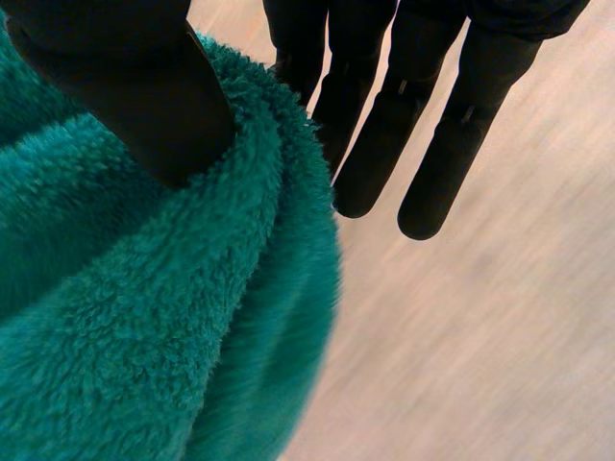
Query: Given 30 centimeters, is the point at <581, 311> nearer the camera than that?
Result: no
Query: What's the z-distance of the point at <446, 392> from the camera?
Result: Its depth is about 46.4 centimeters.
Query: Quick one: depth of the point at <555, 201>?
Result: Its depth is about 45.6 centimeters.
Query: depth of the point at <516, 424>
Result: Around 42.8 centimeters.
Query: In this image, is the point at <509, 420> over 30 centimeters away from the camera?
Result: yes
